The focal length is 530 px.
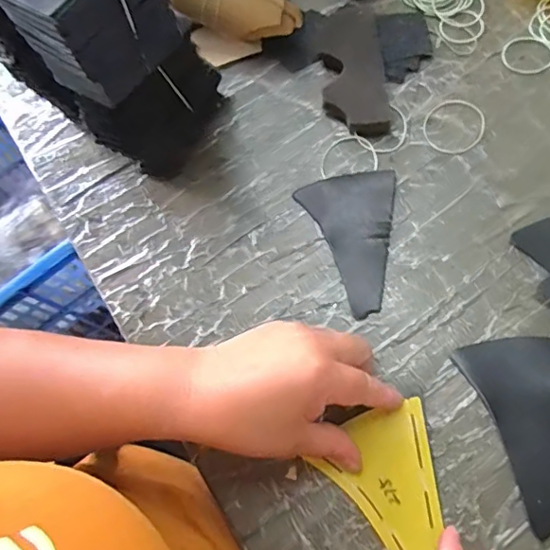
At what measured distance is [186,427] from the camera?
0.325 metres

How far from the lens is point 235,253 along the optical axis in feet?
1.458

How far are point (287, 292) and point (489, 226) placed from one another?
0.555 feet

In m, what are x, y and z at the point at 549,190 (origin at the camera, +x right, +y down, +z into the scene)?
(0.223, -0.068, 0.398)

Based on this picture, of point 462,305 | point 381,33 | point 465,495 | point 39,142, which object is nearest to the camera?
point 465,495

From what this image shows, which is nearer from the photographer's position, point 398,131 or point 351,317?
point 351,317

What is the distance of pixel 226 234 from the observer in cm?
45.3

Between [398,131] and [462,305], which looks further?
[398,131]

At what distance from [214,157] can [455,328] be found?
25.7 cm

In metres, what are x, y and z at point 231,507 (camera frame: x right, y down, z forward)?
(-0.025, 0.152, 0.370)

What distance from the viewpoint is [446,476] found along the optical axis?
1.142 feet

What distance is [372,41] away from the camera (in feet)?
1.494

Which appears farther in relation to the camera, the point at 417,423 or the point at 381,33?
the point at 381,33

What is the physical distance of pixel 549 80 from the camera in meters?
0.432

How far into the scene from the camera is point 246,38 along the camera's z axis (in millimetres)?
486

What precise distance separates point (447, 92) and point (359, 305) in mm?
215

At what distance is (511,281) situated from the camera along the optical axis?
382 millimetres

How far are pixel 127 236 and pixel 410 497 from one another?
0.985 ft

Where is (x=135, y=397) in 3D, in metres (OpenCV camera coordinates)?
(-0.077, 0.069, 0.327)

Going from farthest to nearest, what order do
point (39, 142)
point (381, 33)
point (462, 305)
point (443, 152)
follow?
point (39, 142)
point (381, 33)
point (443, 152)
point (462, 305)

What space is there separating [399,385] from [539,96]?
11.11 inches

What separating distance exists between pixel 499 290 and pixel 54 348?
308 millimetres

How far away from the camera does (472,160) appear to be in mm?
424
